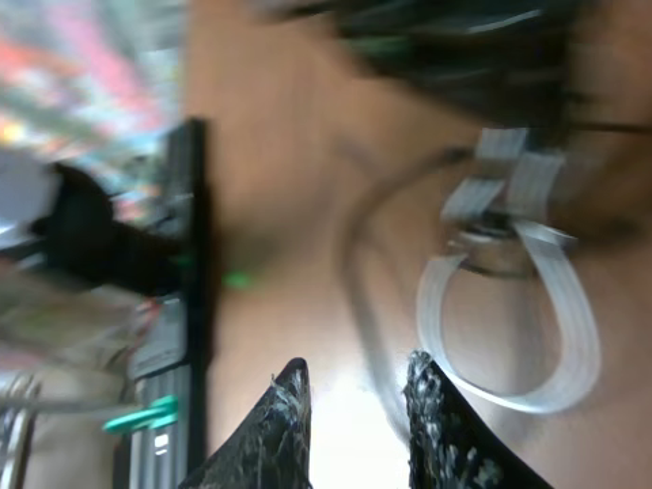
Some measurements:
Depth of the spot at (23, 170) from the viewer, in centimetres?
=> 31.1
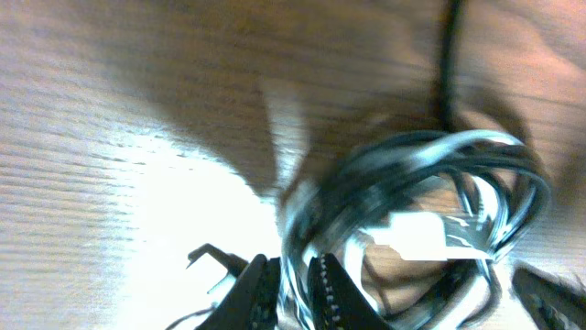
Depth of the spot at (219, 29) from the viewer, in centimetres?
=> 8.1
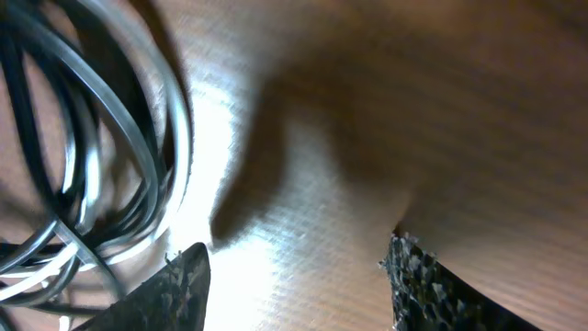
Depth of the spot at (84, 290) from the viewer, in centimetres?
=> 12.0
